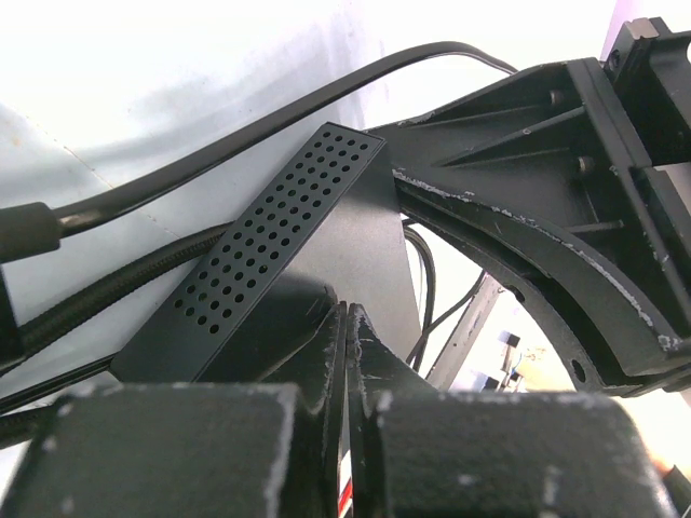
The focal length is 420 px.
**What distance separates the surface at (627, 207) from the camera?
A) 5.5 centimeters B) 11.7 centimeters**
B

**which is nearer, the surface at (90, 38) or the surface at (578, 65)
A) the surface at (578, 65) B) the surface at (90, 38)**
B

**Which is closer: the surface at (515, 349), the surface at (428, 289)?
A) the surface at (515, 349) B) the surface at (428, 289)**
B

